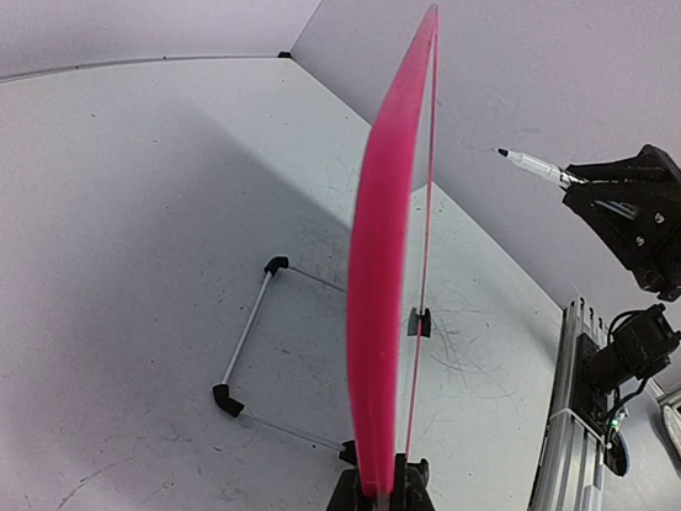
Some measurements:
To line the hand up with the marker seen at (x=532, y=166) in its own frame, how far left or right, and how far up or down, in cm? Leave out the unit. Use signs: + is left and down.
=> (-8.5, -4.3)
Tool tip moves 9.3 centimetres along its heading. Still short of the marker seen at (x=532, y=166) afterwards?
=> yep
